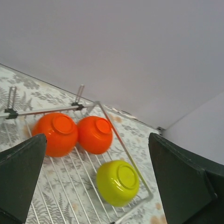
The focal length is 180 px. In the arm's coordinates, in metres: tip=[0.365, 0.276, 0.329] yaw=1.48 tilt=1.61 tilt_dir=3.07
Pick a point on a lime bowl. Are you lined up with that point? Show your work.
Lime bowl: at (118, 182)
Where the gripper would land, going straight down: (16, 219)
Error right in the picture ≈ 0.180 m
Error up in the picture ≈ 0.076 m
Picture right, in the arm's axes = (cos(yaw), sin(yaw)) = (cos(1.48), sin(1.48)) = (0.091, 0.996)
Picture up, in the arm's axes = (-sin(yaw), cos(yaw)) = (-0.996, 0.091)
Move = error right * picture right + error up * picture up = 0.180 * (0.091, 0.996) + 0.076 * (-0.996, 0.091) = (-0.059, 0.186) m
New position = tip + move = (0.365, 0.276) + (-0.059, 0.186) = (0.306, 0.462) m
Length of the move = sqrt((-0.059)^2 + 0.186^2) = 0.195 m
Lined up (within 0.02 m)? 0.195 >= 0.02, so no
